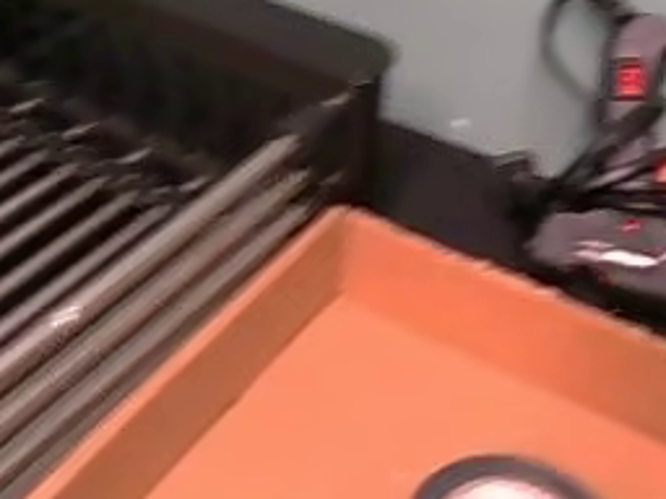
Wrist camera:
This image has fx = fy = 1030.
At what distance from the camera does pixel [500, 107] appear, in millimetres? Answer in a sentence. The estimated depth of pixel [500, 107] from the camera is 453 millimetres.
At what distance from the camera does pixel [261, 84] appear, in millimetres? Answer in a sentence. The estimated depth of pixel [261, 84] from the camera is 373 millimetres.
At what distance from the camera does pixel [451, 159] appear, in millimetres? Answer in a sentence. The estimated depth of pixel [451, 159] from the camera is 465 millimetres.
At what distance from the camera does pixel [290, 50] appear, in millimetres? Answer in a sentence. The estimated depth of pixel [290, 50] from the camera is 359 millimetres.
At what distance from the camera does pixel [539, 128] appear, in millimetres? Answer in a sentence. The estimated depth of pixel [539, 128] from the camera is 447 millimetres.
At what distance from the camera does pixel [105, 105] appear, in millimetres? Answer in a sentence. The estimated depth of pixel [105, 105] from the camera is 436 millimetres.
